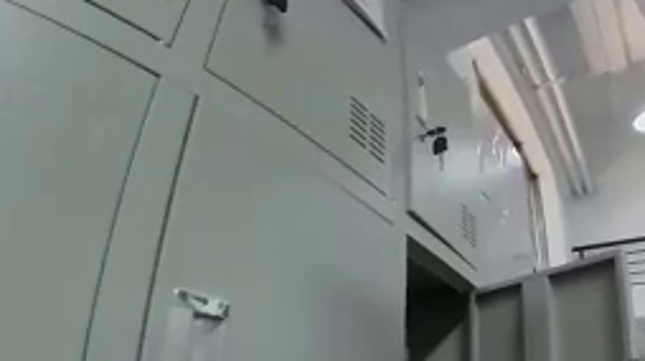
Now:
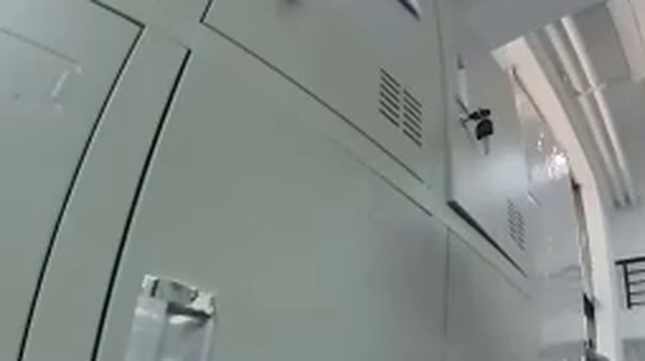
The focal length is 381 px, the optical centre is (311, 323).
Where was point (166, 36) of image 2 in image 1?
moved
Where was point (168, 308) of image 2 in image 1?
moved
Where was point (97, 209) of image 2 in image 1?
moved
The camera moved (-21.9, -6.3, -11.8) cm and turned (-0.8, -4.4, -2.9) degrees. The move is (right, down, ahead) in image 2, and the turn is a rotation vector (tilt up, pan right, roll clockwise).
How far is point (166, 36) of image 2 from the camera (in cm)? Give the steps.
Match in image 1: it moved, so can't triangulate
Depth by eye: about 18.9 cm
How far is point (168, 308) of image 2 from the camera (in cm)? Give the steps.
Match in image 1: it moved, so can't triangulate
Depth by eye: about 18.3 cm
